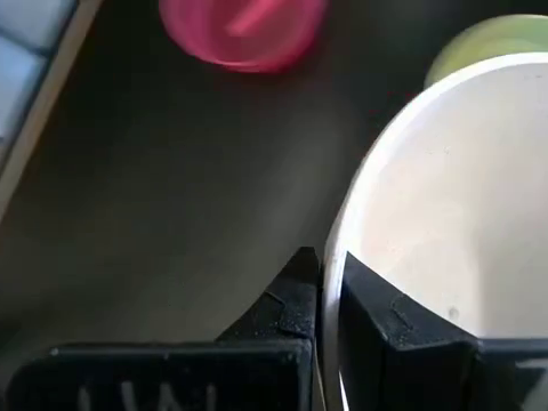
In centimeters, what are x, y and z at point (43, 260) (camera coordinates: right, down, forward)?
(-21.6, 5.2, 36.0)

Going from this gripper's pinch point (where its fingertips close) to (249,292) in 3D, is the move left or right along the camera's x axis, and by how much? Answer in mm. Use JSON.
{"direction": "left", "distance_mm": 37}

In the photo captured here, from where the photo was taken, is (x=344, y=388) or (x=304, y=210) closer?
(x=344, y=388)

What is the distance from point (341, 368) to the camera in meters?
0.09

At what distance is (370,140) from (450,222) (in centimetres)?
17.4

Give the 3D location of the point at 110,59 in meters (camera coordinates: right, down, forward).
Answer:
(-0.151, -0.134, 0.350)

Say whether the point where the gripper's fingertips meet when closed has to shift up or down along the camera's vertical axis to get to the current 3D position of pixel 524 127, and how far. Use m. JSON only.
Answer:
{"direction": "up", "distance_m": 0.045}

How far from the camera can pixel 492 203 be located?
135 mm

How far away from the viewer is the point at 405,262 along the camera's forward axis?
133 mm

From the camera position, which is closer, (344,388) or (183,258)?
(344,388)

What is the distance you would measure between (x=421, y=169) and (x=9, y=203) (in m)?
0.39

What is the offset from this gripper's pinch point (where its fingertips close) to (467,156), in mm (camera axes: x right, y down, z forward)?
(50, -36, 15)

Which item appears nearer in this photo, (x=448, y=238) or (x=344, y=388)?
(x=344, y=388)

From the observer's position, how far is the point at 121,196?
0.34 meters

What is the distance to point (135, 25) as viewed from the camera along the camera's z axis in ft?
1.13

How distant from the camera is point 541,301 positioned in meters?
0.14

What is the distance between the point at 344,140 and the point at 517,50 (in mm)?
138

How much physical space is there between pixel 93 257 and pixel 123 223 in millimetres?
44

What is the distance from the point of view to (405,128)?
0.09 m

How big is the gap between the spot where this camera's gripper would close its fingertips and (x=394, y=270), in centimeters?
3.6

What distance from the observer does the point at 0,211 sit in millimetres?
370

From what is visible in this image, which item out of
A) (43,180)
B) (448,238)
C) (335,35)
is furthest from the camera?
(43,180)

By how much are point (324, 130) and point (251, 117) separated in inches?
2.52

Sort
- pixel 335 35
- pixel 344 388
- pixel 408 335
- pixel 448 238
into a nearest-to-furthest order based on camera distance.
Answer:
pixel 408 335 < pixel 344 388 < pixel 448 238 < pixel 335 35

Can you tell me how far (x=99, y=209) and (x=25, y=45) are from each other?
0.18m

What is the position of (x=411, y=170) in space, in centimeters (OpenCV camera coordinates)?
(4.5, -1.1, 12.0)

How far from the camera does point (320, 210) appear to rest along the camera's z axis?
307 millimetres
